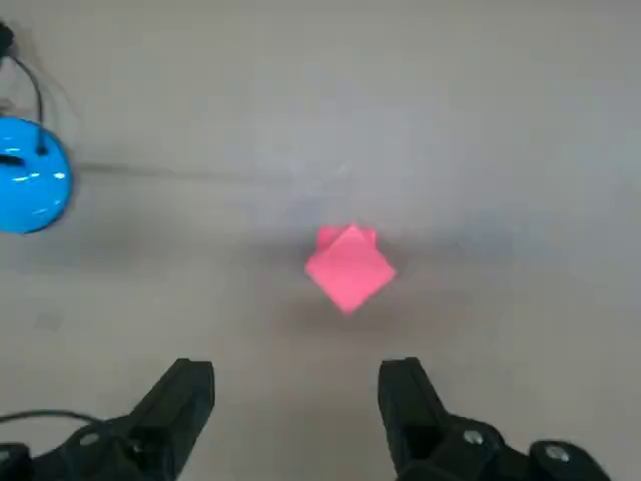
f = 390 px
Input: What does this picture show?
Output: A view past two black gripper fingers of a pink object on a plain greyish surface, with a shiny blue object at the left edge.
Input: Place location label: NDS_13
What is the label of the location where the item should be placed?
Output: NDS_13
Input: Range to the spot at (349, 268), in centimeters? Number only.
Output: 35.4
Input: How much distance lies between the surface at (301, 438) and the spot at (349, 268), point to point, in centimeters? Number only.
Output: 28.3
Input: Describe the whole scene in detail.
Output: A pink object, shaped like two overlapping squares, rests near the middle of a plain greyish surface. Two black gripper fingers reach in from the bottom edge, one on each side. At the left edge there is a shiny, rounded blue object with a dark cable near it.
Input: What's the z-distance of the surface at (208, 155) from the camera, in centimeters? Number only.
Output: 47.1
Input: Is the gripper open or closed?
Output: It is open.
